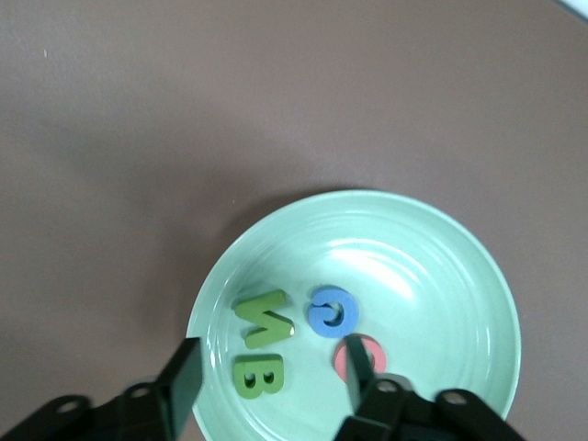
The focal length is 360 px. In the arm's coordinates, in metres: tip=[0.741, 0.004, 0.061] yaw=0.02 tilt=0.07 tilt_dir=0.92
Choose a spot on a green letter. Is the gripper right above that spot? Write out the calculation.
Green letter: at (277, 328)
Where the gripper would land: (274, 315)
Offset right in the picture ~ 0.002 m
Offset up in the picture ~ -0.008 m
Picture right, in the arm's axes = (cos(yaw), sin(yaw)) = (cos(0.02), sin(0.02)) = (1.000, 0.020)
Picture up, in the arm's axes = (-sin(yaw), cos(yaw)) = (-0.020, 1.000)
Move = offset right * picture right + offset up * picture up = 0.002 * (1.000, 0.020) + (-0.008) * (-0.020, 1.000) = (0.002, -0.008) m
New position = tip + move = (0.741, 0.004) + (0.002, -0.008) = (0.743, -0.004) m
Length of the move = sqrt(0.002**2 + (-0.008)**2) = 0.008 m
Lined up (within 0.02 m)? 0.008 < 0.02, so yes
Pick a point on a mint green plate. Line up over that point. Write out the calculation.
Mint green plate: at (429, 289)
Where the gripper would land: (274, 315)
Offset right in the picture ~ 0.096 m
Offset up in the picture ~ 0.013 m
Picture right, in the arm's axes = (cos(yaw), sin(yaw)) = (cos(0.02), sin(0.02)) = (1.000, 0.020)
Picture up, in the arm's axes = (-sin(yaw), cos(yaw)) = (-0.020, 1.000)
Move = offset right * picture right + offset up * picture up = 0.096 * (1.000, 0.020) + 0.013 * (-0.020, 1.000) = (0.096, 0.015) m
New position = tip + move = (0.741, 0.004) + (0.096, 0.015) = (0.837, 0.019) m
Length of the move = sqrt(0.096**2 + 0.015**2) = 0.097 m
Lined up already (within 0.02 m)? 0.097 >= 0.02, so no
